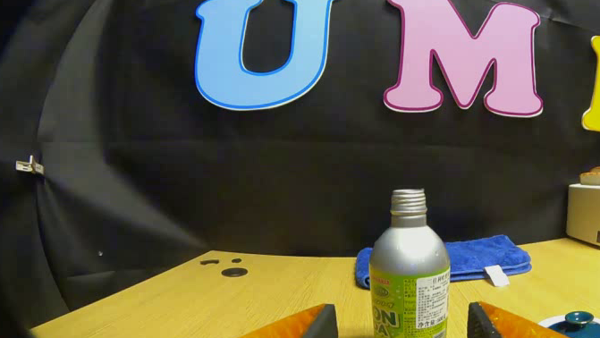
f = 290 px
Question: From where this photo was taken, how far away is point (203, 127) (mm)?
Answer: 585 mm

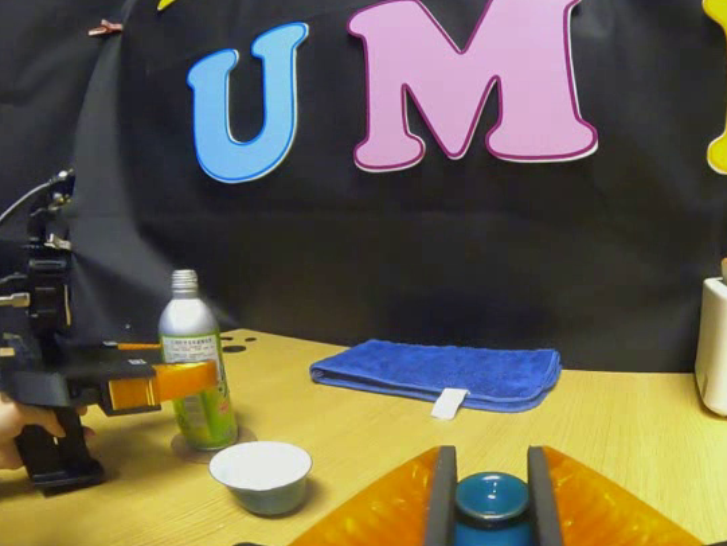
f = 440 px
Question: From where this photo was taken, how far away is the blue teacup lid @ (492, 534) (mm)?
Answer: 94 mm

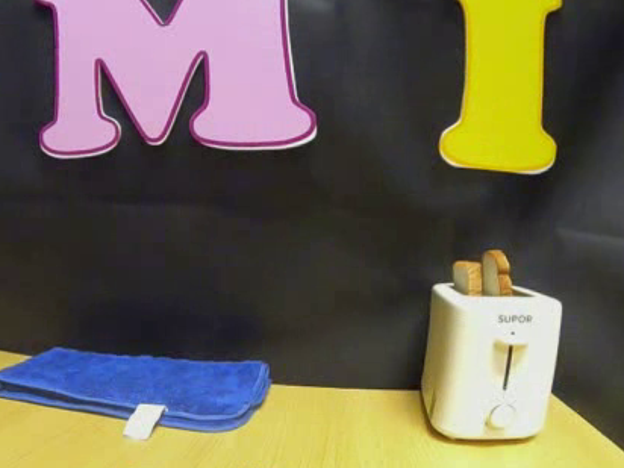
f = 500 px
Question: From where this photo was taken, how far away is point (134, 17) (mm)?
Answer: 571 mm

